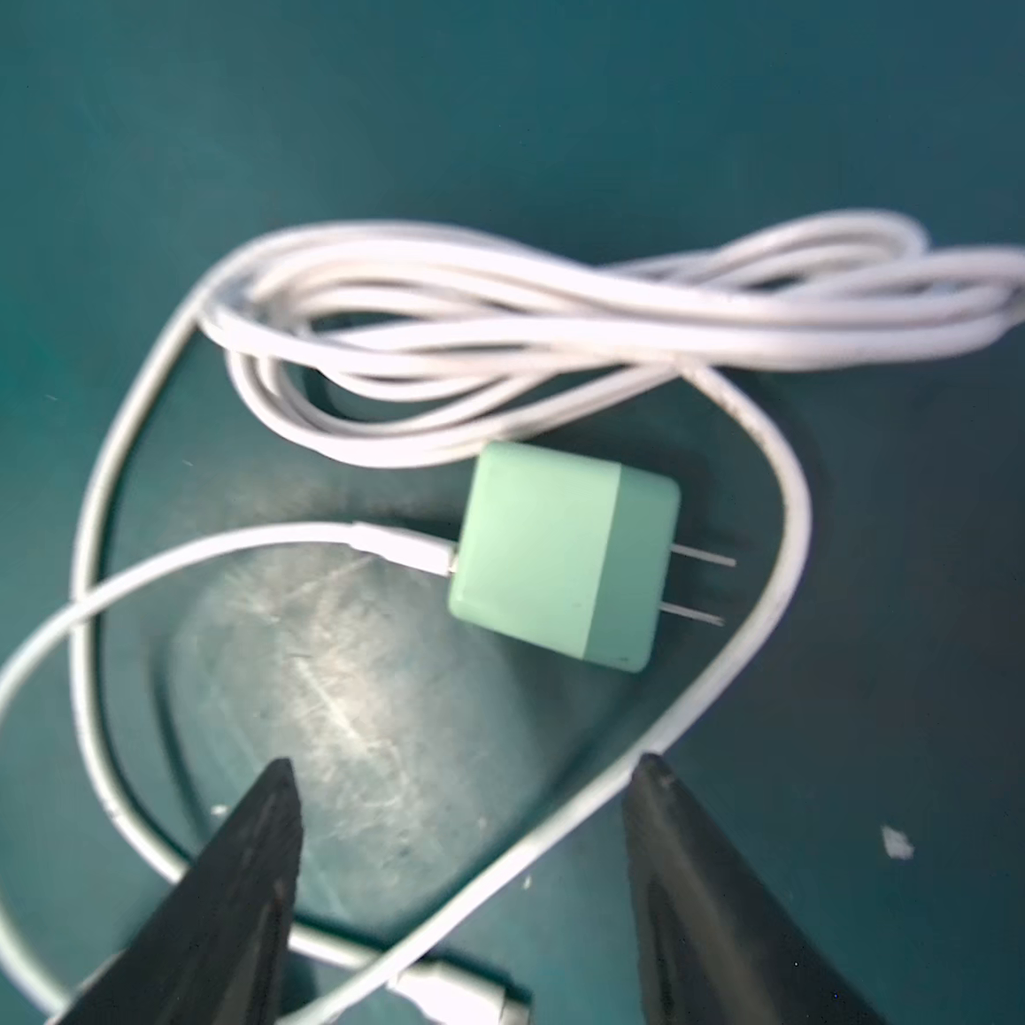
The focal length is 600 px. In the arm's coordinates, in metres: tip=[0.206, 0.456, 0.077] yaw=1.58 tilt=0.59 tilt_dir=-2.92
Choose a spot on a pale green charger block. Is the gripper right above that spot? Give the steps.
Pale green charger block: at (566, 540)
Going straight down, the gripper lands at: (506, 698)
Error right in the picture ≈ 0.015 m
Error up in the picture ≈ 0.039 m
Picture right, in the arm's axes = (cos(yaw), sin(yaw)) = (cos(1.58), sin(1.58)) = (-0.009, 1.000)
Picture up, in the arm's axes = (-sin(yaw), cos(yaw)) = (-1.000, -0.009)
Move = error right * picture right + error up * picture up = 0.015 * (-0.009, 1.000) + 0.039 * (-1.000, -0.009) = (-0.039, 0.015) m
Target = tip + move = (0.206, 0.456) + (-0.039, 0.015) = (0.167, 0.471) m
Length of the move = sqrt((-0.039)^2 + 0.015^2) = 0.042 m
Lined up (within 0.02 m)? 0.042 >= 0.02, so no
